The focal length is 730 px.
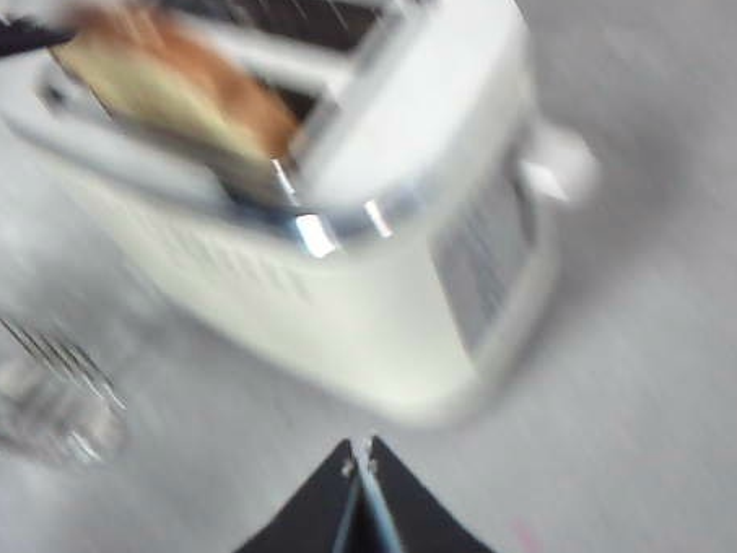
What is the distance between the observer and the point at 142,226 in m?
0.351

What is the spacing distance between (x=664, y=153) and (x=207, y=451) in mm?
333

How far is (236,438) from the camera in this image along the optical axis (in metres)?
0.433

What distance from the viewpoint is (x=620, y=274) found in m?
0.424

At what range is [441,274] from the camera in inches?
11.58

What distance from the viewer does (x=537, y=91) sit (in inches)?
20.35

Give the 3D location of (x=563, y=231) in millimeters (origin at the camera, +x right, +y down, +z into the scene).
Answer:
(119, -27, 449)

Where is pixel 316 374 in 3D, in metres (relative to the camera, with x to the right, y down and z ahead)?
(-0.029, 0.056, 0.410)

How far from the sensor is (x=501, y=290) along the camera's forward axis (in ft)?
1.134

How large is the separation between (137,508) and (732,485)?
1.052 feet

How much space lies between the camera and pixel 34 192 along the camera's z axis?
1.987 ft

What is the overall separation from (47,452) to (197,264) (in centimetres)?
20.4

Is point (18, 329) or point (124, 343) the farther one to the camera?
point (18, 329)

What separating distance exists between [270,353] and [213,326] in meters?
0.056

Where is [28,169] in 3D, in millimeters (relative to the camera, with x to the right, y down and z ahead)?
(-286, -89, 624)

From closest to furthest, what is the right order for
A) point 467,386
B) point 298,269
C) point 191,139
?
point 298,269 → point 191,139 → point 467,386

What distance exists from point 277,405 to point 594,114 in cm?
28.0

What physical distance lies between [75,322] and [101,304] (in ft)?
0.071

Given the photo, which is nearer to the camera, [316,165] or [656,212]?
[316,165]

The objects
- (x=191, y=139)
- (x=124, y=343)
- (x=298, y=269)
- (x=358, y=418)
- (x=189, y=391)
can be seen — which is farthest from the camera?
(x=124, y=343)

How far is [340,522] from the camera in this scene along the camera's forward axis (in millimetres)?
95

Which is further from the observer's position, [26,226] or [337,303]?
[26,226]

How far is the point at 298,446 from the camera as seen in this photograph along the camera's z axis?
0.420m
